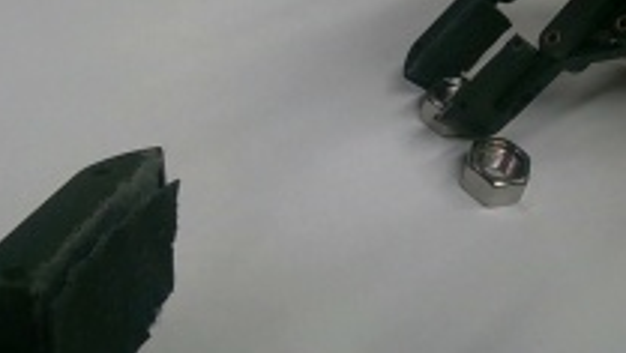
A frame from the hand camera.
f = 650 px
Depth to the spot at (471, 43), please. Reply in plain English. 24.1 cm from the camera.
Range to the held nut located at (438, 103)? Reply in plain English. 23.8 cm from the camera.
how far is the held nut located at (438, 103) from the spot at (549, 222) in real life
Reply in plain English. 5.8 cm
Camera distance of the spot at (489, 255)? Reply in plain English. Looks like 21.0 cm.
How far does the camera sit from the free nut located at (498, 172)? Reply in plain English. About 21.8 cm.
Is the spot at (531, 288) in front of the spot at (390, 7), as seen from the camera? Answer yes or no. yes
